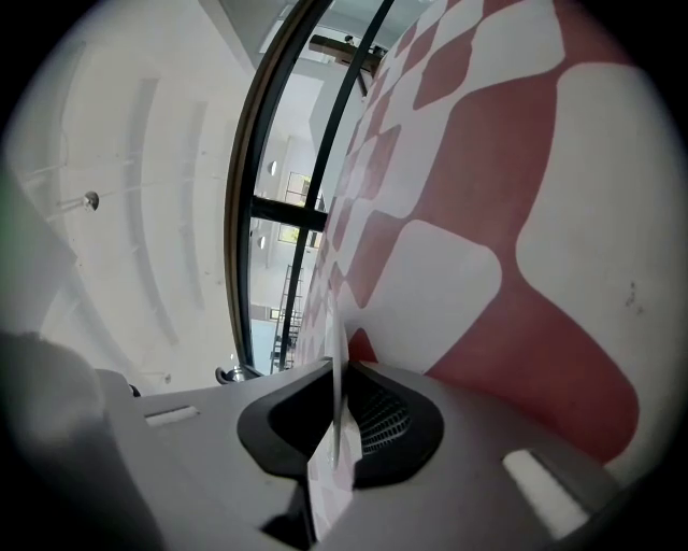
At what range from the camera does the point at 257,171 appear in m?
0.35

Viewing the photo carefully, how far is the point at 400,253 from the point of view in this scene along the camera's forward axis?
3.94 inches

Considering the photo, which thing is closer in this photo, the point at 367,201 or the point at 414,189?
the point at 414,189

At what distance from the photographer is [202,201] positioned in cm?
290.7

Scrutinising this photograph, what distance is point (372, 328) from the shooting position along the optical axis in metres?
0.12

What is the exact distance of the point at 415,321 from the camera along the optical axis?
0.257 ft

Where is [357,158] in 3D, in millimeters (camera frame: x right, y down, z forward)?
(20, -193, 227)

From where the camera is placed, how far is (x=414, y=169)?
9.3cm

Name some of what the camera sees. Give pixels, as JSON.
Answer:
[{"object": "plate", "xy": [335, 437]}]

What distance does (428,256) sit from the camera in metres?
0.08

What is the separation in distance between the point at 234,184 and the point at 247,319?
488 millimetres

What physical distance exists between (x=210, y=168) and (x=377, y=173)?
4.69 meters

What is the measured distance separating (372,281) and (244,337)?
0.73m

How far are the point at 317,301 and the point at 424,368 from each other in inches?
10.88

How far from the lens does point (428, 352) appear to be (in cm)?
6.6

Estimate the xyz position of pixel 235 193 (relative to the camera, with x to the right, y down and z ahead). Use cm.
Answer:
(-28.9, -22.7, 35.5)

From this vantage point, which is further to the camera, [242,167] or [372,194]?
[242,167]

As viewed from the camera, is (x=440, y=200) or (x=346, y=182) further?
(x=346, y=182)
